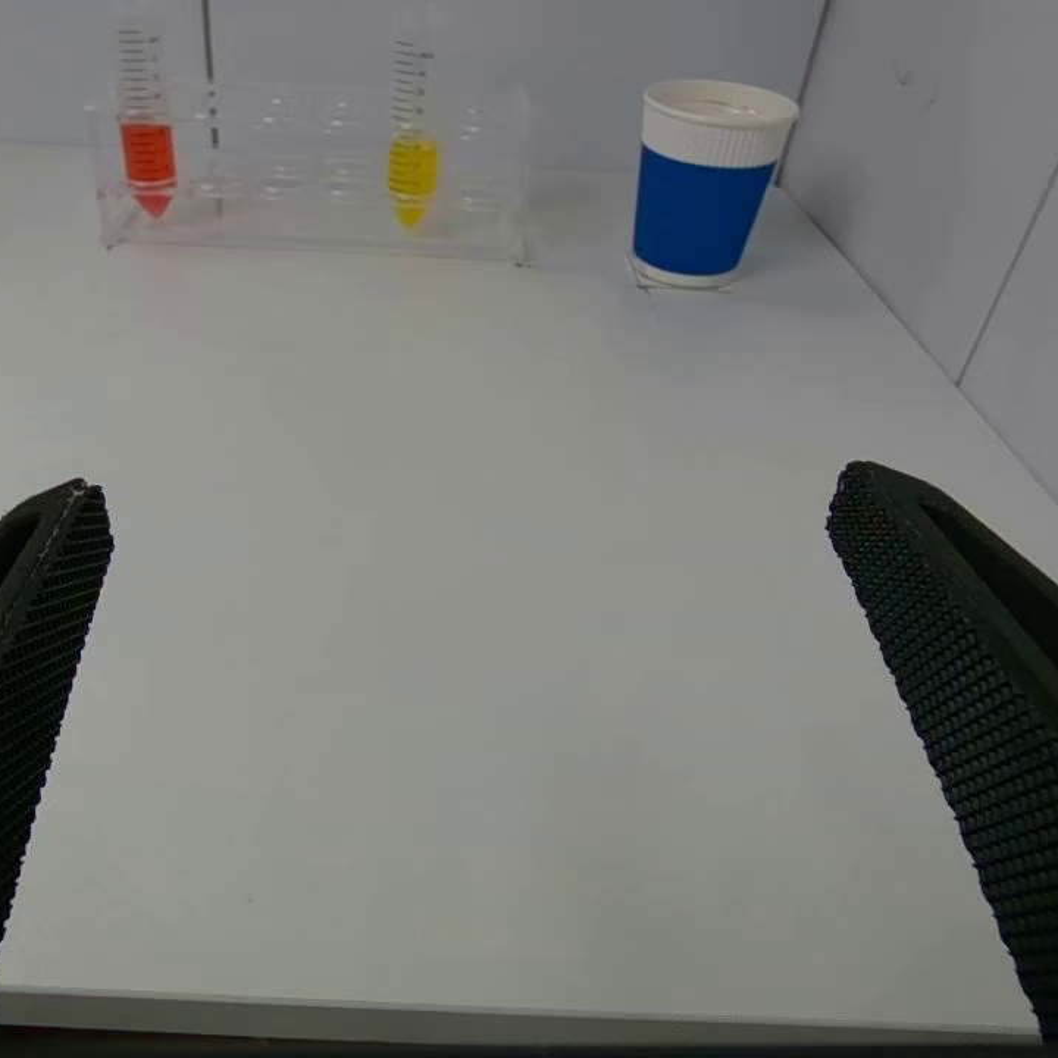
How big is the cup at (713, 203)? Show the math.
Physical size ≈ 10.6 cm
Endpoints: (707, 287), (723, 83)
Size in the image = sqrt((723 - 707)^2 + (287 - 83)^2) = 205 px
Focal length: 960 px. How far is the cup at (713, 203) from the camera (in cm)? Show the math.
Distance from the camera = focal length * physical size / size in the image = 960 * 10.6 / 205 = 49.6 cm
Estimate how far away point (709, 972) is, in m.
0.217
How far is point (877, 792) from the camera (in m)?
0.260
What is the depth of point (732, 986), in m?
0.215
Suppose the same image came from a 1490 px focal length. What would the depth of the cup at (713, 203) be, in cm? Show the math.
Distance from the camera = focal length * physical size / size in the image = 1490 * 10.6 / 205 = 77.0 cm
